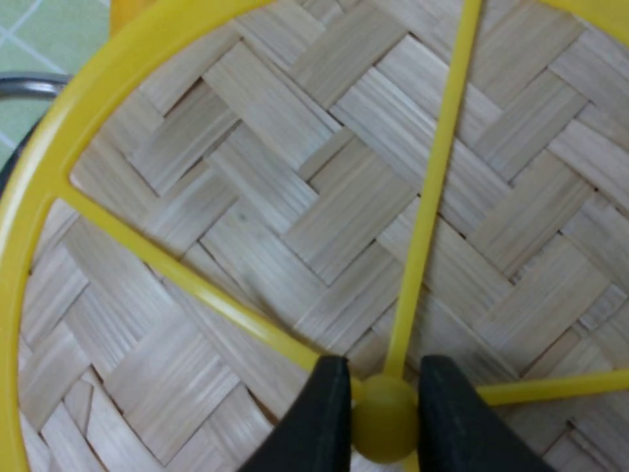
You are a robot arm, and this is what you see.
[request] The small yellow knob at [383, 419] is less than 60 millimeters from camera, true?
A: No B: Yes
[reply] A
[request] Pixel [458, 72] is less than 200 millimeters from camera, true?
A: Yes B: No
[reply] A
[request] Pixel [565, 342] is less than 200 millimeters from camera, true?
A: Yes B: No
[reply] A
[request] Pixel [101, 153] is less than 77 millimeters from camera, true?
A: No B: Yes
[reply] A
[request] Pixel [97, 443] is less than 90 millimeters from camera, true?
A: No B: Yes
[reply] A
[request] Pixel [146, 160] is less than 120 millimeters from camera, true?
A: Yes B: No
[reply] B
[request] Pixel [586, 413] or pixel [84, 286]: which one is nearer the camera?
A: pixel [84, 286] B: pixel [586, 413]
[reply] B
[request] I want to know how far the small yellow knob at [383, 419] is from pixel [146, 160].
A: 97 millimeters B: 37 millimeters C: 60 millimeters
[reply] A
